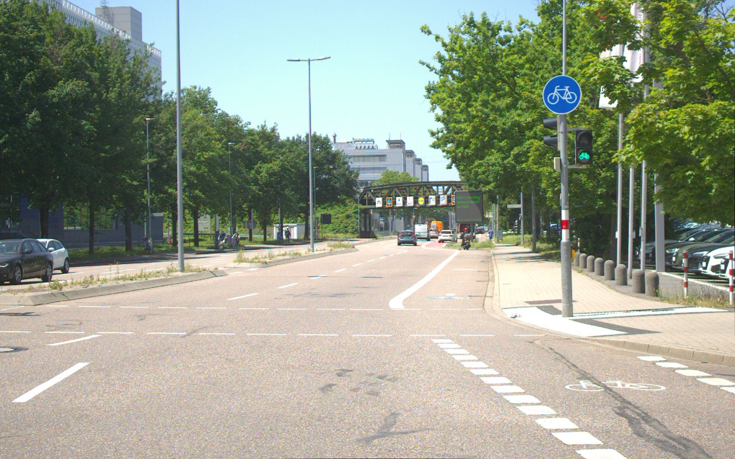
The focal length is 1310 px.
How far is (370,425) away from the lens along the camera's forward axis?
970 cm

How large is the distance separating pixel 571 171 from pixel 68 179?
132 ft

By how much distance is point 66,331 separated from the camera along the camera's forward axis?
17960 mm

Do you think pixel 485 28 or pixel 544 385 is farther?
pixel 485 28

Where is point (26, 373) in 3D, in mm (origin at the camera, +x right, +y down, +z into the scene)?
(-3377, 1474, 13097)

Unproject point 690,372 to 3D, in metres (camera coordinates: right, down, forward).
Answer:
(3.28, 1.48, 13.25)

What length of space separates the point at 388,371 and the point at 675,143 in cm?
961

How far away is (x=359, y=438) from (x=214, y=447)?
109cm

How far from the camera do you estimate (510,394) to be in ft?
37.7

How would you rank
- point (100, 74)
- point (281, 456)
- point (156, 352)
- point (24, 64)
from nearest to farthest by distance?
point (281, 456) → point (156, 352) → point (24, 64) → point (100, 74)

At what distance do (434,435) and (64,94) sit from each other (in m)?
68.2

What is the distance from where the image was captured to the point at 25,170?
7400 centimetres

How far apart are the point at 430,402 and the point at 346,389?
1191mm

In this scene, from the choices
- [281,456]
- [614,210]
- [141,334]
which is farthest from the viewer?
[614,210]

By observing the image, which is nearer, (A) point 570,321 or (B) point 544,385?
(B) point 544,385

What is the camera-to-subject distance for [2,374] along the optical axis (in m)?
13.0

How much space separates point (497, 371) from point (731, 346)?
3187mm

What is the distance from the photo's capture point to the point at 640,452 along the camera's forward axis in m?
8.56

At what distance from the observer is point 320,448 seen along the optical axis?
8.75 meters

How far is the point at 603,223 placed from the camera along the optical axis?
53.7 meters

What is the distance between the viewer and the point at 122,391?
11743 millimetres

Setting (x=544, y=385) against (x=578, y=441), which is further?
(x=544, y=385)

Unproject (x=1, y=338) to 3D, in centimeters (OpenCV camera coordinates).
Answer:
(-474, 147, 1707)
